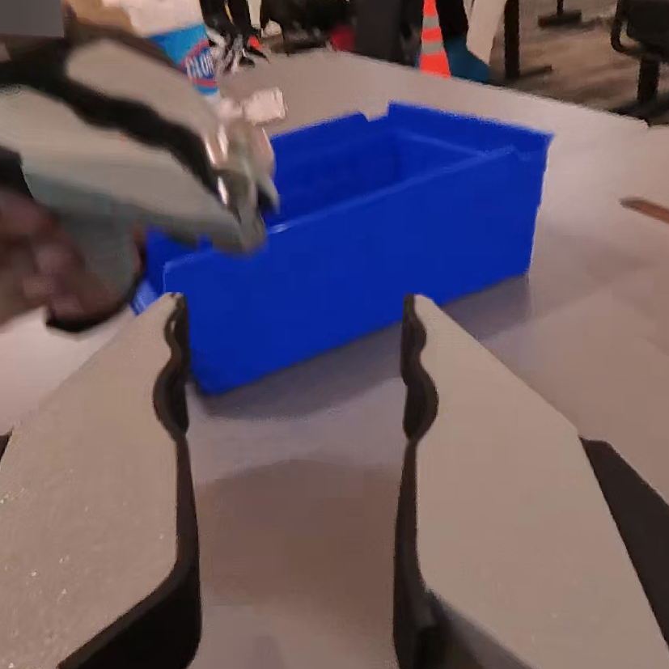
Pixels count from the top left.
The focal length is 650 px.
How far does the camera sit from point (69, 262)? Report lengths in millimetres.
About 247 millimetres.
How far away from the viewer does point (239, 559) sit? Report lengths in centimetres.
It's 30.4 centimetres away.
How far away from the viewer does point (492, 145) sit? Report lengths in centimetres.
51.3 centimetres or so.
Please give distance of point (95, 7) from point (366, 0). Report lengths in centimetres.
About 113.2 centimetres, straight-line.
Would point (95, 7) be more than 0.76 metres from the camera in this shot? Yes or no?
yes
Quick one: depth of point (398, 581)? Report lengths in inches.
I'd estimate 3.2 inches.
